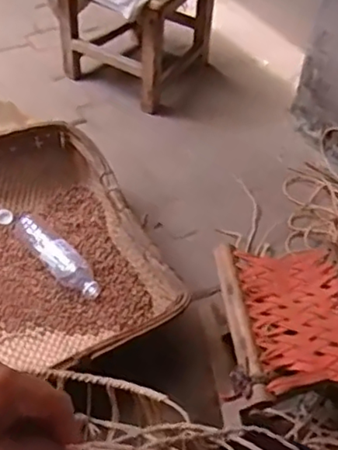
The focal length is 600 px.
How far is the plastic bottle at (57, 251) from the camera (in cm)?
113.5
